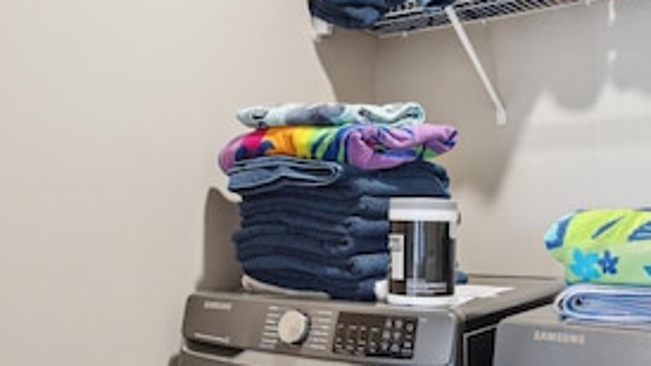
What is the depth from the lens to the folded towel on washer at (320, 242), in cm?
144.8
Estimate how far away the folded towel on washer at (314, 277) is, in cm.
143.0
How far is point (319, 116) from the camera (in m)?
1.47
